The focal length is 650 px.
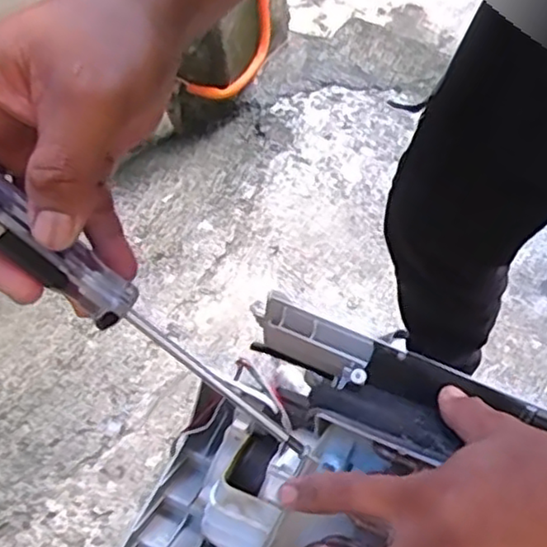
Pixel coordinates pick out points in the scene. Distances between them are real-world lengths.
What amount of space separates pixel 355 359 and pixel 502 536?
6.43 inches

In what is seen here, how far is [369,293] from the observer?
1.219 m

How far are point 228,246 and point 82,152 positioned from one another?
1037mm

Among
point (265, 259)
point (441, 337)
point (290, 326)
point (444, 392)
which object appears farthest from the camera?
point (265, 259)

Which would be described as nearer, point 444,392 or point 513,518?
point 513,518

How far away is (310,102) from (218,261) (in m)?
0.466

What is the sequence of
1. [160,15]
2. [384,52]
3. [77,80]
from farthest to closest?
[384,52]
[160,15]
[77,80]

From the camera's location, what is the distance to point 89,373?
1192 millimetres

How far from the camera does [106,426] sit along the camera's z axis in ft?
3.616

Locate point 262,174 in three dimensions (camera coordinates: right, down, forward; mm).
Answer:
(-19, -205, 1425)

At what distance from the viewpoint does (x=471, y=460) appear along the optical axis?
30.6cm

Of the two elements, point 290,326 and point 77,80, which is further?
point 290,326

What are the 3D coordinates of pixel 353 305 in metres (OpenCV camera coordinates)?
(0.152, 0.063, 1.211)

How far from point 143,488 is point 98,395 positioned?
18.8cm

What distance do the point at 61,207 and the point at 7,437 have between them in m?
0.991

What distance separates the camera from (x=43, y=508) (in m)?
1.041

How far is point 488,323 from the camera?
2.803 ft

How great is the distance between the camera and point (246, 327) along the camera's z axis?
120.1 centimetres

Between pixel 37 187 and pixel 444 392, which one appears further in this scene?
pixel 444 392

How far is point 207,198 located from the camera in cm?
140.8

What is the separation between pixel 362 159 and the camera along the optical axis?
1409 millimetres

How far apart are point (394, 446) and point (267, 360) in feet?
2.585

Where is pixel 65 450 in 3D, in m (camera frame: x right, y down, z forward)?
(-0.346, 0.300, 1.095)
